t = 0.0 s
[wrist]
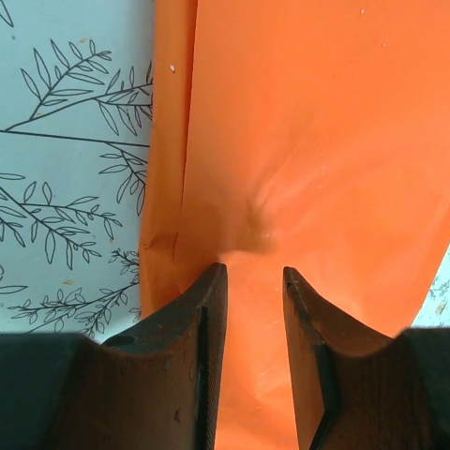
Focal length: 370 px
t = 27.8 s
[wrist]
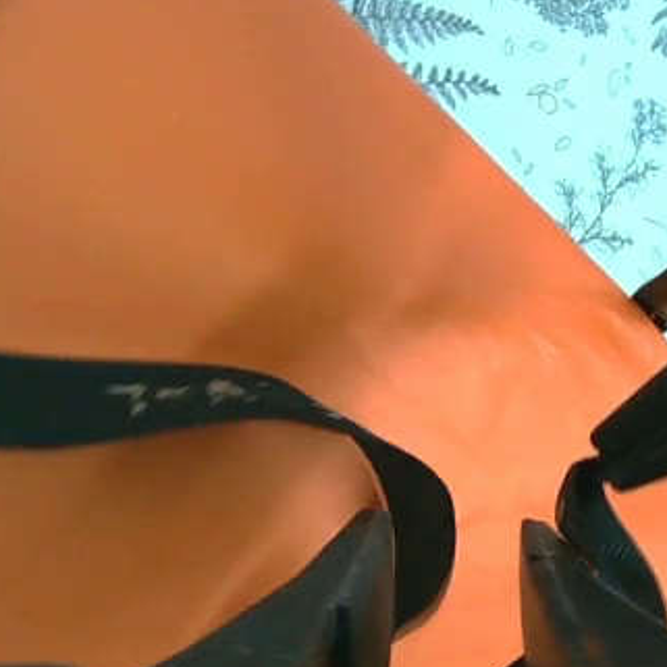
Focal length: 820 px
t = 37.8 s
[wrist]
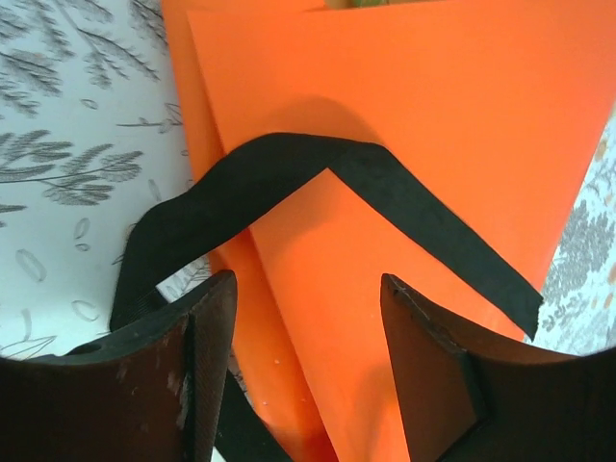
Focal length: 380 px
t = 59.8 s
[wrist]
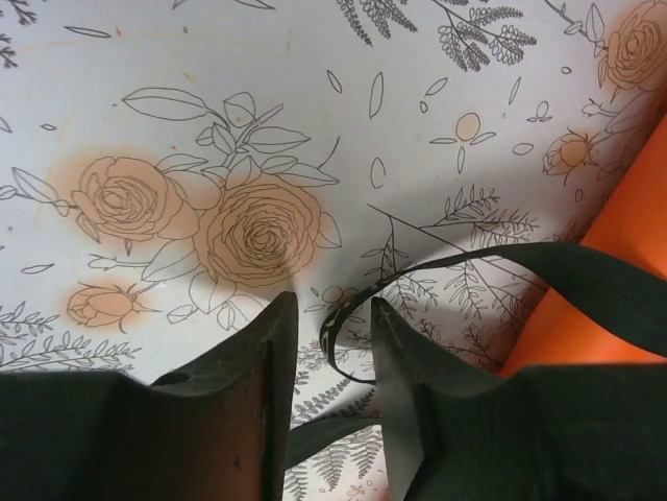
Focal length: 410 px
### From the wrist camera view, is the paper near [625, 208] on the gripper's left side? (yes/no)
no

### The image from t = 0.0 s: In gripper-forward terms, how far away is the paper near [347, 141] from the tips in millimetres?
56

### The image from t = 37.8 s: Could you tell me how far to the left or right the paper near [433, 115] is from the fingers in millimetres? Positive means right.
+65

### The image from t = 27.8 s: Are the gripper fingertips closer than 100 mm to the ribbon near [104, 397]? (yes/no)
yes

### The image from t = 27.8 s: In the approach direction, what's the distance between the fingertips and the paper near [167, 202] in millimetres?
59

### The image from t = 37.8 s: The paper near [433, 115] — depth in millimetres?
197

